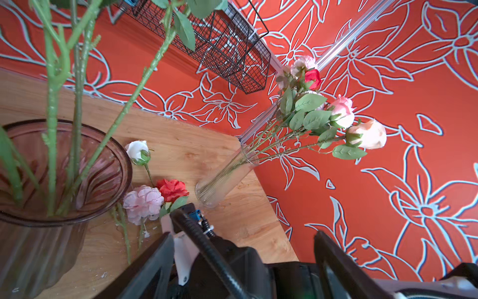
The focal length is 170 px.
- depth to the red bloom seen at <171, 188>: 39.9 cm.
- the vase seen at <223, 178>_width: 7.0 cm.
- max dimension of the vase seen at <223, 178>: 21.4 cm.
